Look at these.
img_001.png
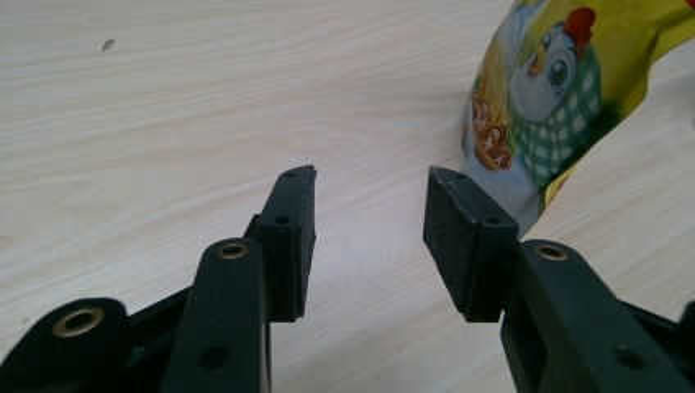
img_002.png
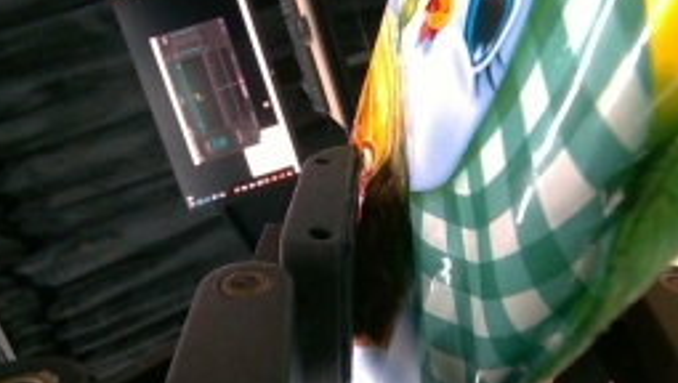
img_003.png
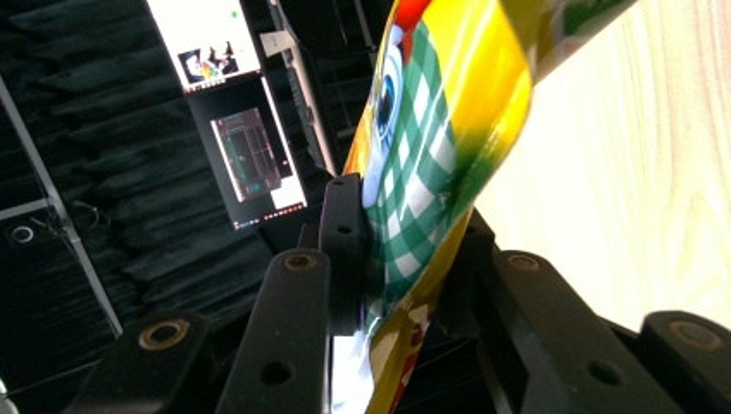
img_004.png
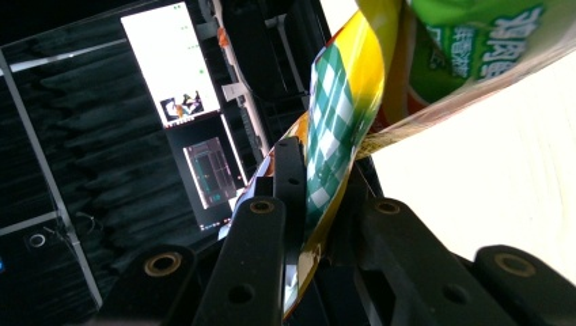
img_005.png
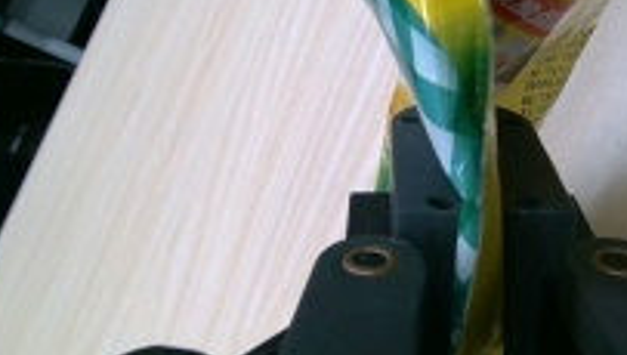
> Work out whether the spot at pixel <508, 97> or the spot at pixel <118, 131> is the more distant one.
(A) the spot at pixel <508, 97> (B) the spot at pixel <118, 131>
B
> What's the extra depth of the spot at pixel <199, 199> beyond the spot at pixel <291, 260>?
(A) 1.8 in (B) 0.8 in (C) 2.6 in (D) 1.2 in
C
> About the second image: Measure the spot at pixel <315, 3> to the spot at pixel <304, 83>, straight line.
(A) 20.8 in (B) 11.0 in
A
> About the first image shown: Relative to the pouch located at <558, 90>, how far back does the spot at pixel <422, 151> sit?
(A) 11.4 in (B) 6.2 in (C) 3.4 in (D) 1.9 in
C
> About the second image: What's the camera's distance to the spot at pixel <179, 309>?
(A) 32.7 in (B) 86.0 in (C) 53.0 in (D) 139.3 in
B
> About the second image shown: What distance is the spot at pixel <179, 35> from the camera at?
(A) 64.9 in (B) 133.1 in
A
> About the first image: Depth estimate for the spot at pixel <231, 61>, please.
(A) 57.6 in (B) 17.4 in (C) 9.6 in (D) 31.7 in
C
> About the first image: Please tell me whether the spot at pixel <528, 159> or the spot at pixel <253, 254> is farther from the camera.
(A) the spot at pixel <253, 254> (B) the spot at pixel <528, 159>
B
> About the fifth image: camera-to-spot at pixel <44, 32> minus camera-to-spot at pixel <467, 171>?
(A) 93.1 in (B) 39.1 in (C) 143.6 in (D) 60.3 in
D
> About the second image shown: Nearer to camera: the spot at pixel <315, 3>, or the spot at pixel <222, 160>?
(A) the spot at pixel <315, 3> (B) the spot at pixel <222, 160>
A
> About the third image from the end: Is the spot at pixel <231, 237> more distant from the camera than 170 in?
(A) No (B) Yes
A
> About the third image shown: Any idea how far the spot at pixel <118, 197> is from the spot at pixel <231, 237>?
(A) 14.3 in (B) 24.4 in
B
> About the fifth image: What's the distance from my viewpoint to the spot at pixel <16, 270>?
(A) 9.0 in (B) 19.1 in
B
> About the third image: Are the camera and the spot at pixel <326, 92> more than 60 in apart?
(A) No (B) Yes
B
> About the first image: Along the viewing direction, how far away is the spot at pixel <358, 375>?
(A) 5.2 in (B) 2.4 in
A
